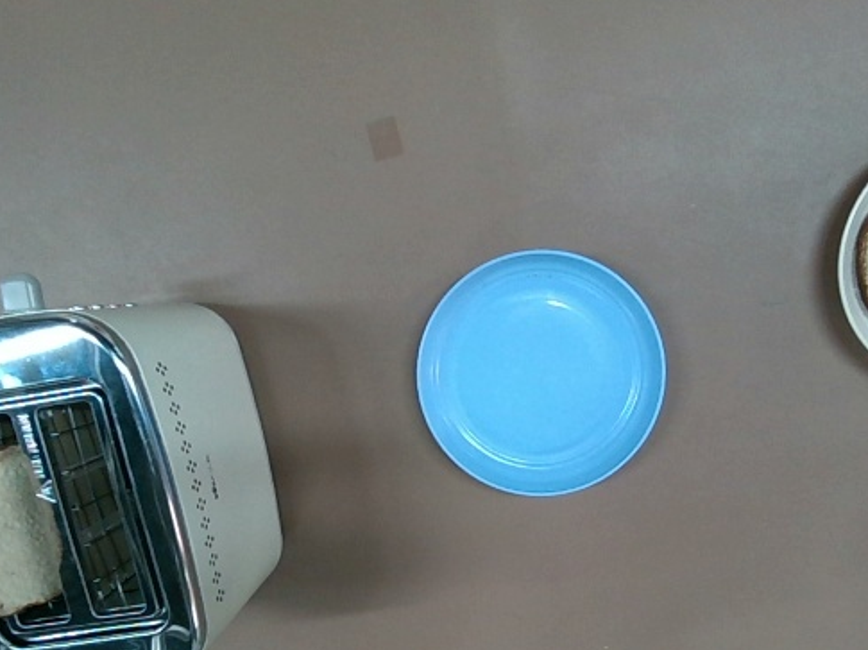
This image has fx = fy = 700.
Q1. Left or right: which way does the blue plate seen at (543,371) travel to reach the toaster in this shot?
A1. Left.

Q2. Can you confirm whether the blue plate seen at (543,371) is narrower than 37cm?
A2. Yes.

